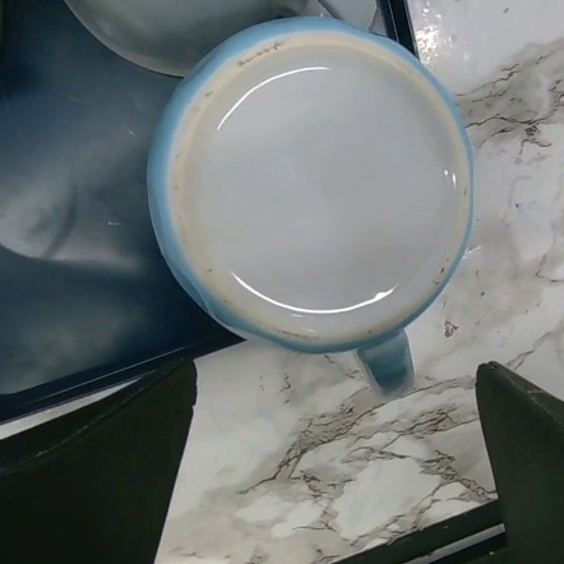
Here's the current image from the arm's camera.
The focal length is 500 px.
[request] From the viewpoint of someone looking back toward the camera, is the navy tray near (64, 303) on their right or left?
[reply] Right.
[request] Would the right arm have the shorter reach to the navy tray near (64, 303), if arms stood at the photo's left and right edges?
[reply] No.
